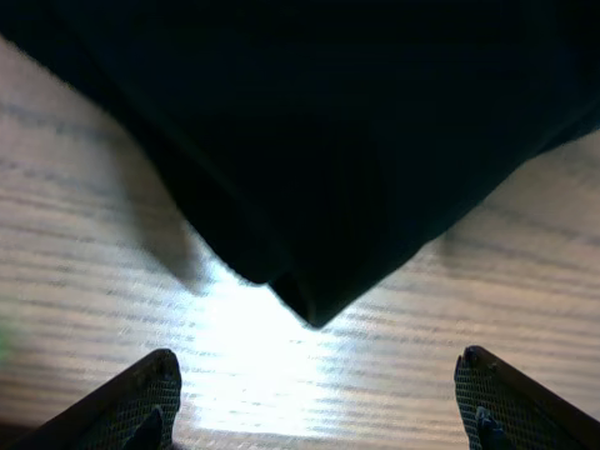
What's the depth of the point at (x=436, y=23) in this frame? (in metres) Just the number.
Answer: 0.080
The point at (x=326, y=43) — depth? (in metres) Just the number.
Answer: 0.082
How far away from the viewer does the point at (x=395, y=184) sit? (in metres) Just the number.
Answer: 0.092
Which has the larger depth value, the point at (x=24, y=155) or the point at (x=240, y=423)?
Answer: point at (x=240, y=423)
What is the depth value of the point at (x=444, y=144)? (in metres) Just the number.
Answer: 0.089
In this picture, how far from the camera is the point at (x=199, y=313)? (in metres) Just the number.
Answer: 0.118
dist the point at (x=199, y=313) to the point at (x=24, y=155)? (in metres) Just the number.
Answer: 0.058
